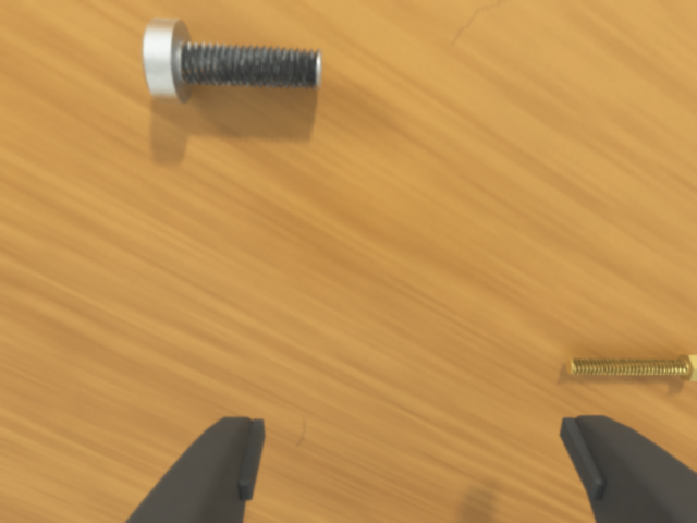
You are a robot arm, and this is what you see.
1. How far back from the lens is the bolt at (636, 366)?
5.3 inches.
2. Let me know the depth of the surface at (243, 339).
5.4 inches.
3. Work out how far the surface at (142, 399) is from the camera's viewpoint.
5.7 inches.
4. What's the depth of the surface at (227, 349) in this frame?
5.5 inches.
